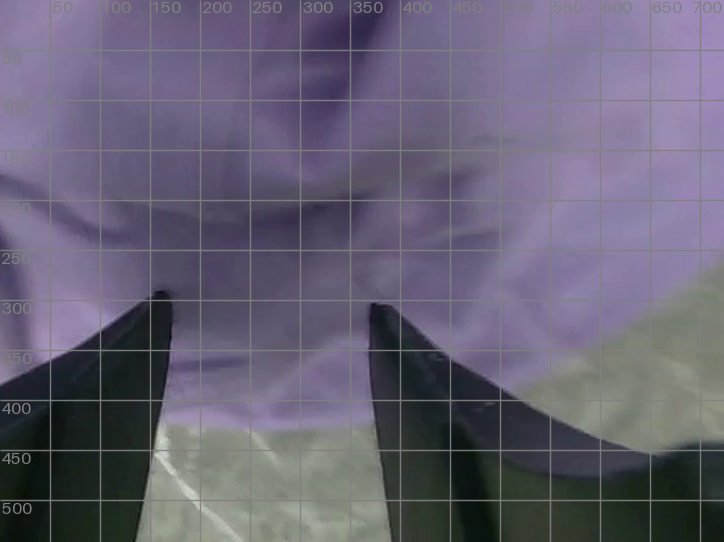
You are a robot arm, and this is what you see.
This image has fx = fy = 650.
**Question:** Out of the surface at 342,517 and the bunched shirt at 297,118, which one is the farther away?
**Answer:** The surface at 342,517

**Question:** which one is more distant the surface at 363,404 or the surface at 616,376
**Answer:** The surface at 616,376

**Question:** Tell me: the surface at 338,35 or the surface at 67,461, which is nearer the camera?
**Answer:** The surface at 67,461

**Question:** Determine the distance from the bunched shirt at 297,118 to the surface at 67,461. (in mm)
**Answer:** About 91 mm

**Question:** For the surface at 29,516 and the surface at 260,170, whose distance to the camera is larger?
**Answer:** The surface at 260,170

